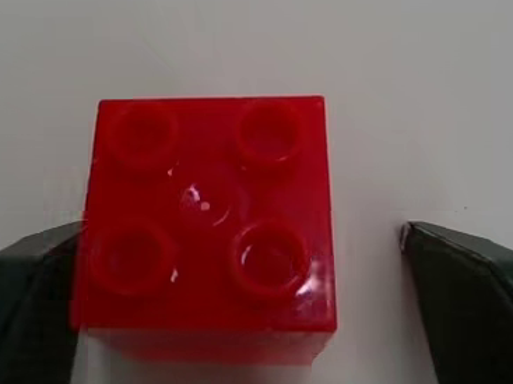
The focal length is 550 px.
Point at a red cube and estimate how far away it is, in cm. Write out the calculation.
Pixel: (204, 259)
Edges: (83, 230), (330, 230)
Apparent span = 330 - 83 = 247 px
True span ≈ 3.4 cm
Depth = focal length · true span / apparent span = 550 · 3.4 / 247 = 7.6 cm
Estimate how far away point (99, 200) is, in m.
0.08
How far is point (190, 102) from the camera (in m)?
0.08
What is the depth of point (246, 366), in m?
0.10
